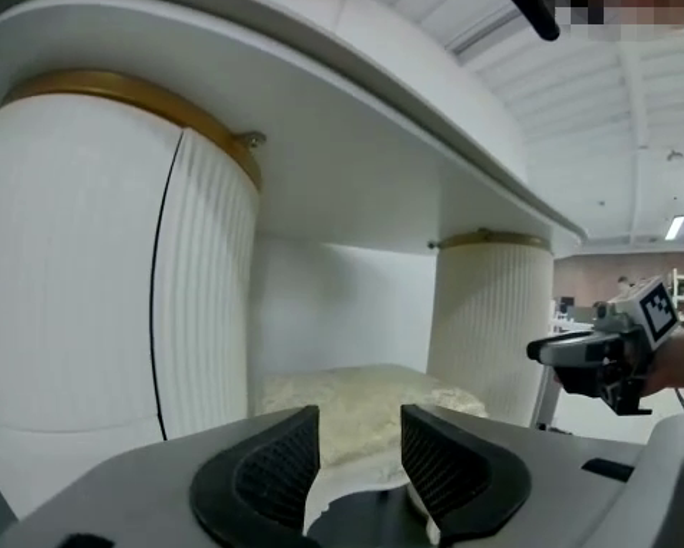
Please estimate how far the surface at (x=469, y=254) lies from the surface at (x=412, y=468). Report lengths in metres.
Close to 0.425 metres.
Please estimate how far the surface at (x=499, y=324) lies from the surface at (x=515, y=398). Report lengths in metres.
Close to 0.157 metres.
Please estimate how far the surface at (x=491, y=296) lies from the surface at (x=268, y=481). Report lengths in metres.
Close to 0.440 metres.
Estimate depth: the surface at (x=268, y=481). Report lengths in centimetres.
4.8 centimetres.
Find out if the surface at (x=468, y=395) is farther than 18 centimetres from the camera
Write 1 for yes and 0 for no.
1
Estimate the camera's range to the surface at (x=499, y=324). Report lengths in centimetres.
Maybe 34.4 centimetres.
